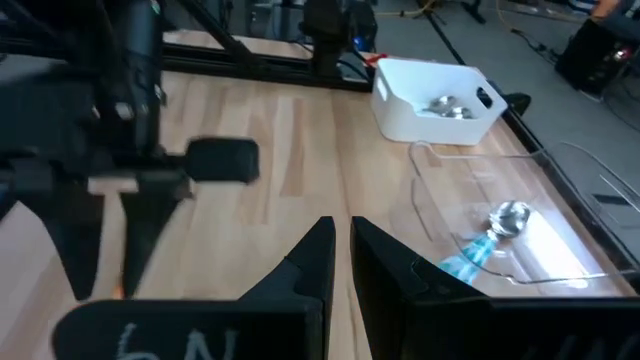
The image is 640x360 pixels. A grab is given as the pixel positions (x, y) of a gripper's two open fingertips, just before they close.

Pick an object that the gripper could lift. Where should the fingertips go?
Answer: [[470, 233], [500, 256]]

